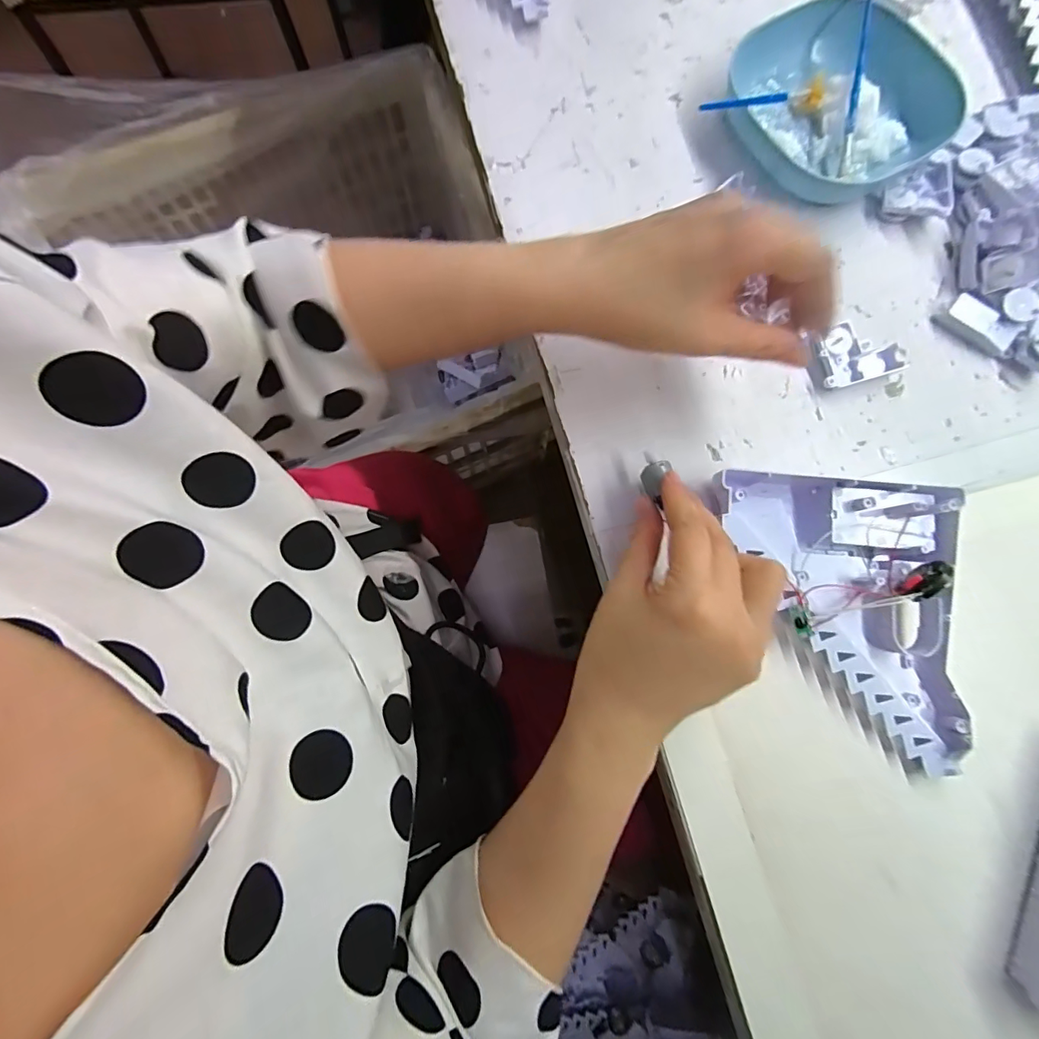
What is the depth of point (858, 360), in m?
0.309
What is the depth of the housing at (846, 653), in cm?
27.3
